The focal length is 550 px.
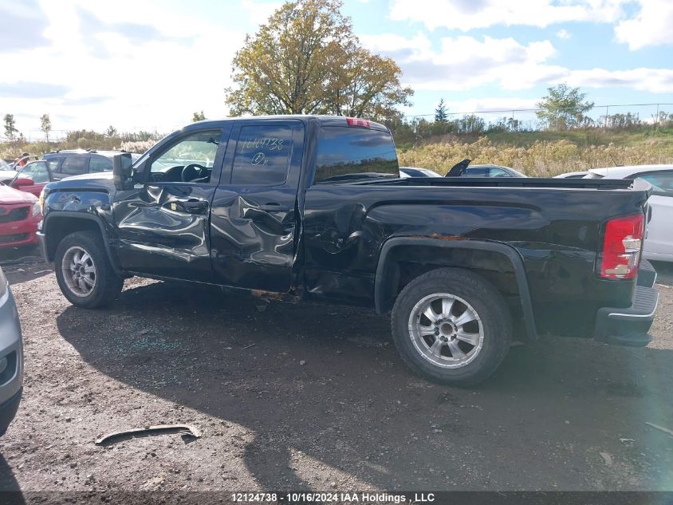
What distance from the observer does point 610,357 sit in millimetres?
4631

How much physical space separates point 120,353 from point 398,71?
3855 cm

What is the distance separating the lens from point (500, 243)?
145 inches

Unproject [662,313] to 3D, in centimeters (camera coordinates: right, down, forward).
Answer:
(344, 65, 582)

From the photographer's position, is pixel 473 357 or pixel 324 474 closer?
pixel 324 474

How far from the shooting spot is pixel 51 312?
19.4 ft

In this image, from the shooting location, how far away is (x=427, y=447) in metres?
3.22

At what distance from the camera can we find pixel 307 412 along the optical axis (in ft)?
12.0

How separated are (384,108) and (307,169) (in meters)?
38.0

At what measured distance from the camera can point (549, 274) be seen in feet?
11.7

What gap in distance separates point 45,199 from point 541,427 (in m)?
5.43

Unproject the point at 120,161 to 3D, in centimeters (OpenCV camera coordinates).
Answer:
(-205, -86, 522)

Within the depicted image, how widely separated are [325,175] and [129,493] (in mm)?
2752

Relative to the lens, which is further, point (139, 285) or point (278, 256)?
point (139, 285)

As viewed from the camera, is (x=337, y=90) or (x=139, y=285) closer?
(x=139, y=285)

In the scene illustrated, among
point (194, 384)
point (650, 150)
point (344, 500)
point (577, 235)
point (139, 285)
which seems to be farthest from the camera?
point (650, 150)

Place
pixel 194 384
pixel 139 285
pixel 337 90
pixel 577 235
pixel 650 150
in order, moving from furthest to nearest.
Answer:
pixel 337 90, pixel 650 150, pixel 139 285, pixel 194 384, pixel 577 235

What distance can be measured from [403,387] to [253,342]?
1568 mm

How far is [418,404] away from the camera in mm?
3775

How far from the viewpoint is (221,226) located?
475 cm

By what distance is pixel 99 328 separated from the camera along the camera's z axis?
5.33m

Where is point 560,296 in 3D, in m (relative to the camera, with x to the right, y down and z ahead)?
(1.46, 0.28, 3.58)

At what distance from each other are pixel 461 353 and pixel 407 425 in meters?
0.77
